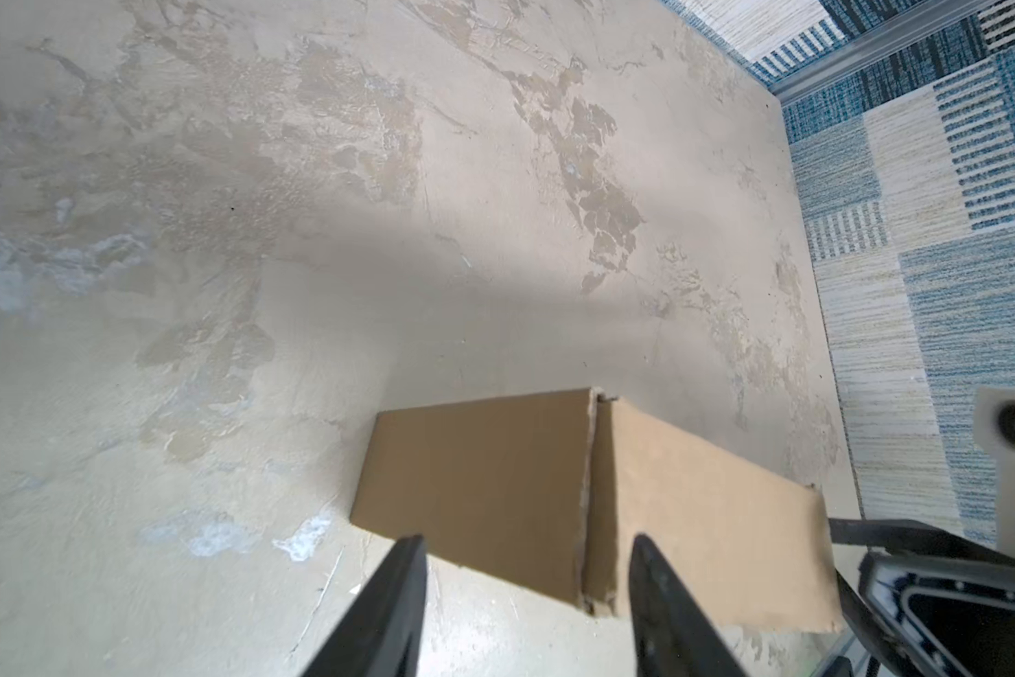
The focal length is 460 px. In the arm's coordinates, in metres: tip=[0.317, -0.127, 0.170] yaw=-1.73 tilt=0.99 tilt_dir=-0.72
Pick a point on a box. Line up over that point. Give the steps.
Box: pixel (530, 482)
Spot straight below the gripper: (301, 510)
Offset right in the picture ~ 0.024 m
Offset up in the picture ~ 0.013 m
Picture right, in the arm's axes = (cos(yaw), sin(yaw)) = (cos(-1.73), sin(-1.73)) = (-0.159, -0.987)
Picture up, in the arm's axes = (-sin(yaw), cos(yaw)) = (0.987, -0.159)
Move = offset right * picture right + offset up * picture up = 0.024 * (-0.159, -0.987) + 0.013 * (0.987, -0.159) = (0.009, -0.026) m
Goal = tip + move = (0.317, -0.127) + (0.009, -0.026) = (0.326, -0.153) m
Length of the move = sqrt(0.009**2 + (-0.026)**2) = 0.028 m
Lined up before moving (within 0.02 m)? 0.028 >= 0.02, so no
